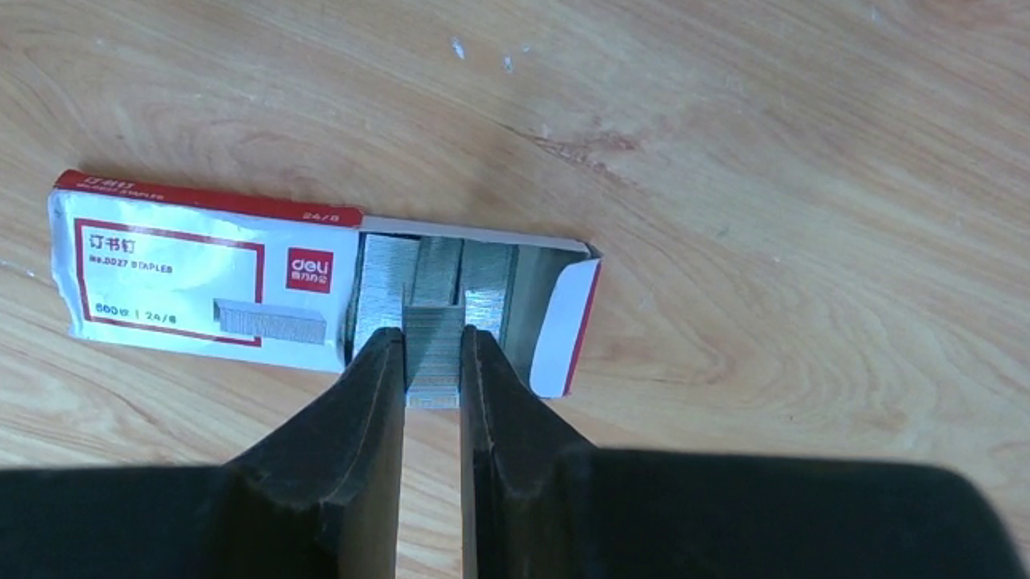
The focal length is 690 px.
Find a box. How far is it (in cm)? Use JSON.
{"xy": [203, 271], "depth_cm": 15.3}
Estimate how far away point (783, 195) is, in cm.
15.3
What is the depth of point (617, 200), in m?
0.156
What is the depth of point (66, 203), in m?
0.148
